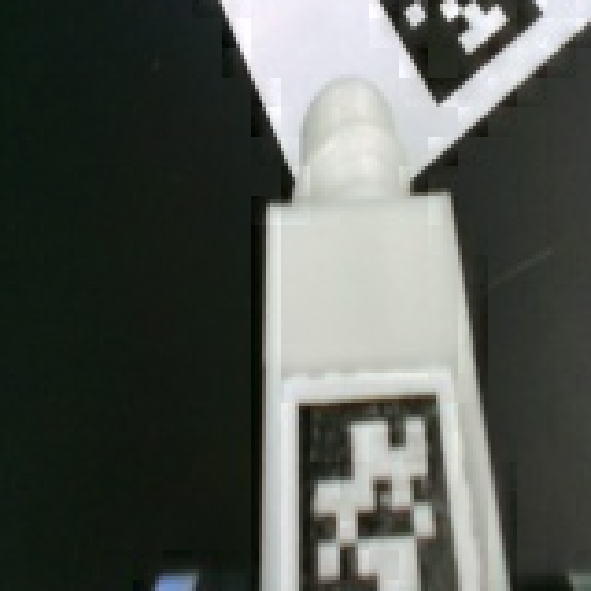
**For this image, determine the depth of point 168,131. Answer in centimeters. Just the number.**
21.4

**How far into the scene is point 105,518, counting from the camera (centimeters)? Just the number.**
16.6

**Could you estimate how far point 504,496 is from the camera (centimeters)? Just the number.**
15.2

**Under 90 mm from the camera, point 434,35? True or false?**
false

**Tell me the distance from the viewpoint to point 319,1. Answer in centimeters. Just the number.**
22.8

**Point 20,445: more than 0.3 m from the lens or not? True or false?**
false

